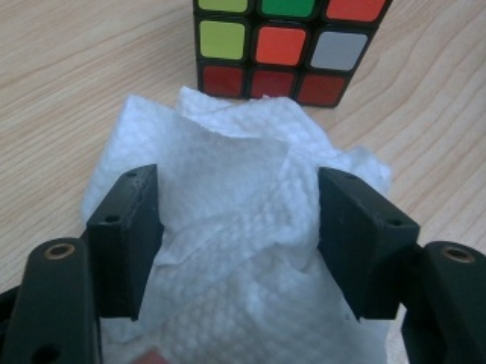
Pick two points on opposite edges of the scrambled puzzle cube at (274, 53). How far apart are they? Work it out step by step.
Actual size: about 5.5 cm
Edge pixels: (196, 53), (363, 53)
Size in pixels = 363 - 196 = 167 px
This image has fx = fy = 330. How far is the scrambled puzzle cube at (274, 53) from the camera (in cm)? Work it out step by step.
Distance = focal length * actual size / size in pixels = 330 * 5.5 / 167 = 10.9 cm
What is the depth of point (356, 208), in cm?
7.4
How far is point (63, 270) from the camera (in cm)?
6.1
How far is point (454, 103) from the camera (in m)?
0.131
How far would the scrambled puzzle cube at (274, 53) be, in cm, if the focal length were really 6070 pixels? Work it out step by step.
Distance = focal length * actual size / size in pixels = 6070 * 5.5 / 167 = 199.9 cm
